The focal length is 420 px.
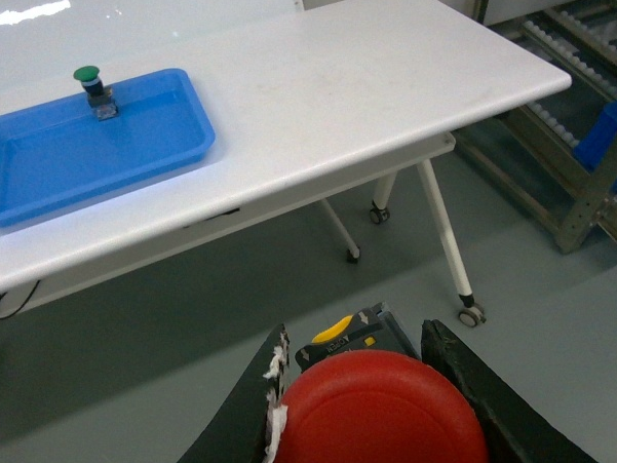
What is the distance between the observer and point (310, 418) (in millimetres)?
71

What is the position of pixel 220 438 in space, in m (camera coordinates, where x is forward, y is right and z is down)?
(0.063, -0.014, 0.032)

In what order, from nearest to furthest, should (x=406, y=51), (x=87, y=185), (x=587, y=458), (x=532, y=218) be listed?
(x=587, y=458), (x=87, y=185), (x=406, y=51), (x=532, y=218)

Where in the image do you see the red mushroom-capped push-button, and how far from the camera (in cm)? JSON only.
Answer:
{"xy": [379, 423], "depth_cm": 6.8}

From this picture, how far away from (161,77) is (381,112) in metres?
0.375

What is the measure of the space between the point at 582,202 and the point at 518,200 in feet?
0.834

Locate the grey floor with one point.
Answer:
(138, 347)

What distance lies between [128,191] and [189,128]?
146 millimetres

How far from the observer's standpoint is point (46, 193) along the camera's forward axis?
614mm

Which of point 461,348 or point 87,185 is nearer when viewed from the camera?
point 461,348

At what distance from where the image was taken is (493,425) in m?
0.065

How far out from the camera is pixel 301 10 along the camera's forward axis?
0.939m

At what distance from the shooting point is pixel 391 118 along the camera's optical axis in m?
0.641

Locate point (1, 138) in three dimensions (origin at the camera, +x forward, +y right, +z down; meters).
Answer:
(0.675, -0.485, -0.148)

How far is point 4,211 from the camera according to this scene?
0.540 meters

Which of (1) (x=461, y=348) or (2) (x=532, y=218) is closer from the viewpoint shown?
(1) (x=461, y=348)

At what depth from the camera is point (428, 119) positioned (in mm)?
631

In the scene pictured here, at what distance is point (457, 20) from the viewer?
2.715ft

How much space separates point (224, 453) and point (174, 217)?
0.523 metres
